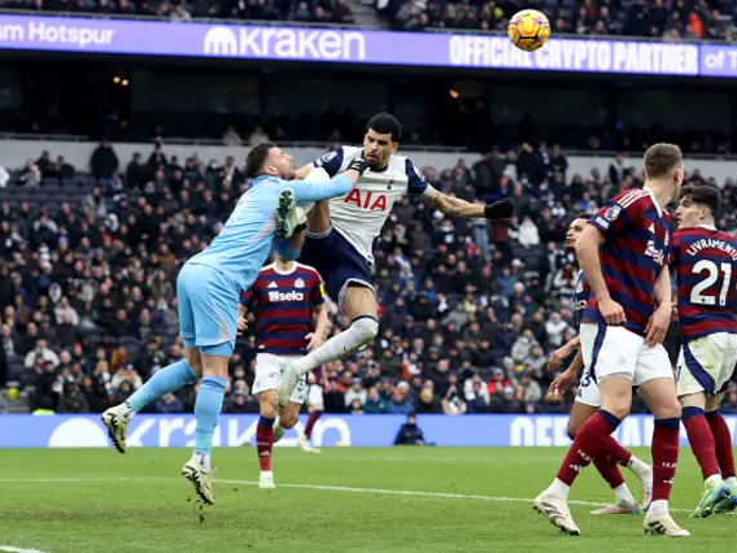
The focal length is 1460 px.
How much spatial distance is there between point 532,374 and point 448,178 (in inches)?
276

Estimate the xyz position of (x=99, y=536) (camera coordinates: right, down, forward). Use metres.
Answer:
(-1.57, 1.51, 8.50)

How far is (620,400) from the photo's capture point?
8.69 metres

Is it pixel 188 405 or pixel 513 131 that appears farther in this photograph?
pixel 513 131

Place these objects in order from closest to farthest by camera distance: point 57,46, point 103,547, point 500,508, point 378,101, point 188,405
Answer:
point 103,547 → point 500,508 → point 188,405 → point 57,46 → point 378,101

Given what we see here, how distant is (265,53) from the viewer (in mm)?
32615

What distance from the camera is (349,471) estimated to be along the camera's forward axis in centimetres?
1661

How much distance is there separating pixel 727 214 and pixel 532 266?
548 centimetres

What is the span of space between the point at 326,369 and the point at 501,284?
614 centimetres

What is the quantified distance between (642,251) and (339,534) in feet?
8.21

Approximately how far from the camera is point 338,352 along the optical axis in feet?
36.3

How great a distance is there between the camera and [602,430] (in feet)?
28.6

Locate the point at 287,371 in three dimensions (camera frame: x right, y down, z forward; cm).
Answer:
(-59, 70, 1066)

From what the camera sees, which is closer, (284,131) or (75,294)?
(75,294)

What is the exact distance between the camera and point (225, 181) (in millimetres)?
31643

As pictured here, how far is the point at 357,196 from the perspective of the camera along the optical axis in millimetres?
11054

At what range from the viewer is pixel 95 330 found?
27.1 metres

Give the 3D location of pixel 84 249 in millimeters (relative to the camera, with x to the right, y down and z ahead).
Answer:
(-5577, -523, 28757)

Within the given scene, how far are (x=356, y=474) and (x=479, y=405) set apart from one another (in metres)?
11.0

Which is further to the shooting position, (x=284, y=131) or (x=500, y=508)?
(x=284, y=131)

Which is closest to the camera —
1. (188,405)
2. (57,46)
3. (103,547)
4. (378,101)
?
(103,547)

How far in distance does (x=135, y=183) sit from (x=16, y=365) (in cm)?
703

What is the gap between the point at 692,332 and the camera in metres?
11.0
